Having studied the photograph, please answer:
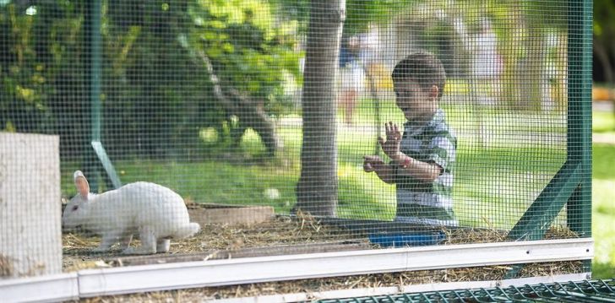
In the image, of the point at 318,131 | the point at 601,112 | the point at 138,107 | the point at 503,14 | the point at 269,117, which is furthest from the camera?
the point at 601,112

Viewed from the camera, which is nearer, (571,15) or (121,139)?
(571,15)

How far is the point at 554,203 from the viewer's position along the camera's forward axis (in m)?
7.17

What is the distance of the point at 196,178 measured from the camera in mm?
10836

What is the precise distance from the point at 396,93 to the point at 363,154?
18.1 inches

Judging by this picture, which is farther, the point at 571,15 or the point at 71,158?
the point at 71,158

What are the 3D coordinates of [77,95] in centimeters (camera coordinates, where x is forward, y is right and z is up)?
(1224, -168, 41)

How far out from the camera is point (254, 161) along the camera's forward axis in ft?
35.7

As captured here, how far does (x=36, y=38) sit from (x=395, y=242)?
23.4ft

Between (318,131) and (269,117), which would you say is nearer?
(318,131)

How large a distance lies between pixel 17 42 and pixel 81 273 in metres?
7.98

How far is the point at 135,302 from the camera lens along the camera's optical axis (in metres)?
5.59

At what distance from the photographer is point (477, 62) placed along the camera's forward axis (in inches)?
283

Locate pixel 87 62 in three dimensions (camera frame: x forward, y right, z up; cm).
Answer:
(1077, -142, 58)

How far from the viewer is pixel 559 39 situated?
23.8 ft

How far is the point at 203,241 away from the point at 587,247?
5.96ft

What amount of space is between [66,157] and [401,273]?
18.7ft

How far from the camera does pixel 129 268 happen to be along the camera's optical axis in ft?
18.4

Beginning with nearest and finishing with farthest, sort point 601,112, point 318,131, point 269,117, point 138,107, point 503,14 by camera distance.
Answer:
point 503,14
point 318,131
point 269,117
point 138,107
point 601,112

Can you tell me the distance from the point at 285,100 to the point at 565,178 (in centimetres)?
322

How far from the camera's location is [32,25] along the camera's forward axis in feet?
43.6

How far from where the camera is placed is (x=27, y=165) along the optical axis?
543 cm

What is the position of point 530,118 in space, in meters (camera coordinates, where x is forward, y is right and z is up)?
(7.15, 0.95, 0.14)
